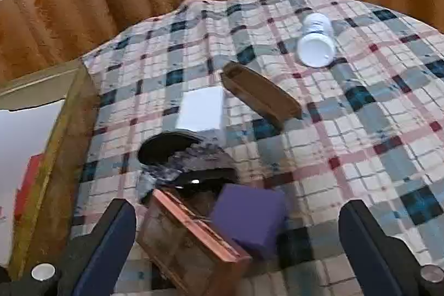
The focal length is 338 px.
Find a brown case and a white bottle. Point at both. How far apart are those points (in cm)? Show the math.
Brown case: pixel (261, 96), depth ≈ 27.5 cm
White bottle: pixel (316, 48), depth ≈ 29.2 cm
Gap in the image plane ≈ 6.8 cm
Depth gap = 29.2 − 27.5 = 1.7 cm
Distance = √(gap in the image plane² + depth gap²) = √(6.8² + 1.7²) = 7.0 cm
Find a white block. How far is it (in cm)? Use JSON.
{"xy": [200, 109], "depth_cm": 27.0}
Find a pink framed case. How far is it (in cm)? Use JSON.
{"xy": [196, 250], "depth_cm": 16.7}
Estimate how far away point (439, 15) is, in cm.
65.3
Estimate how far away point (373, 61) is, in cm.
28.4
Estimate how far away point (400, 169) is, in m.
0.199
